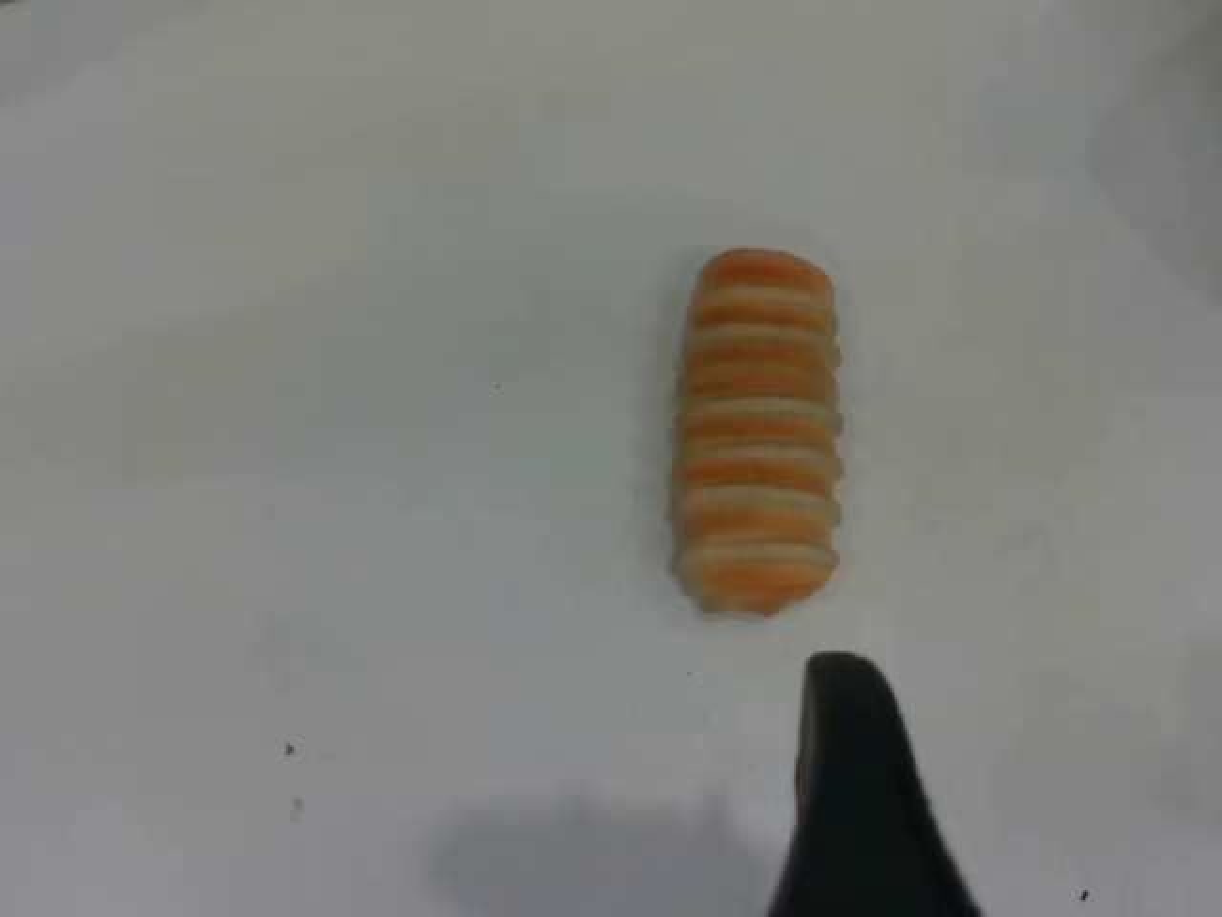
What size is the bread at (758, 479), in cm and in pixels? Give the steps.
True size ≈ 14.8 cm
Edges: (758, 251), (758, 614)
Apparent size = 614 − 251 = 363 px
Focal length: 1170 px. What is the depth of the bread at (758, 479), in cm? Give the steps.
Depth = focal length × true size ÷ apparent size = 1170 × 14.8 ÷ 363 = 47.7 cm
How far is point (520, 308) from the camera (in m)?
0.509
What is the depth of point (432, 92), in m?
0.543
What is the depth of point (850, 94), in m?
0.541
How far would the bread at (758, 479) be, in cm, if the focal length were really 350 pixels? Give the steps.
Depth = focal length × true size ÷ apparent size = 350 × 14.8 ÷ 363 = 14.3 cm
